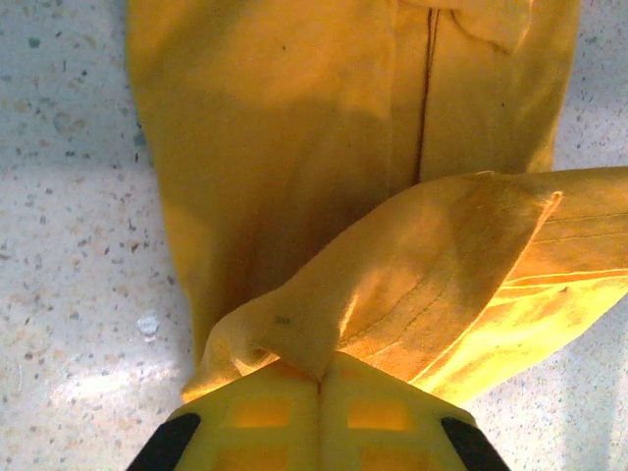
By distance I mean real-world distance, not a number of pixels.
Measure how far the point at x=70, y=272 and the point at x=315, y=220 are from each other.
9.2 centimeters

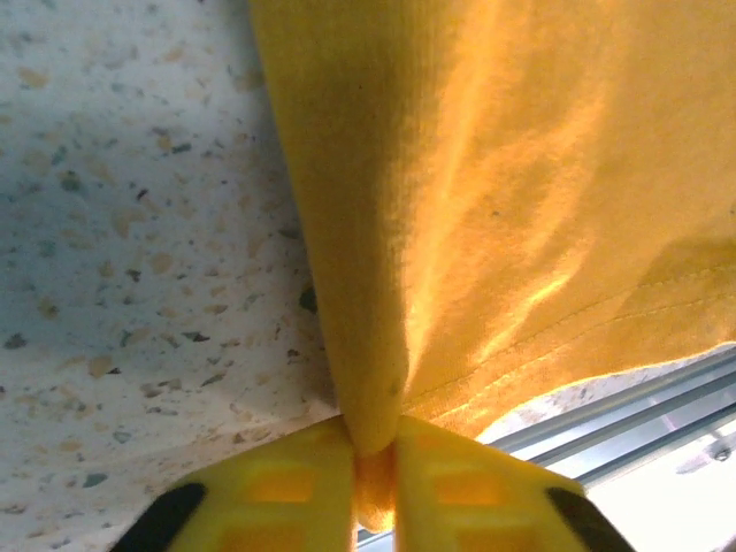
Measure how far the point at x=324, y=493 and the point at x=514, y=170 are from each other.
6.1 centimeters

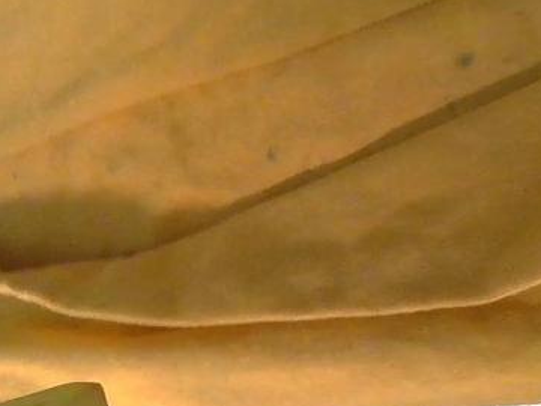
Measure how far the point at x=215, y=352 and the point at x=208, y=131 are from each other.
6.2 centimeters

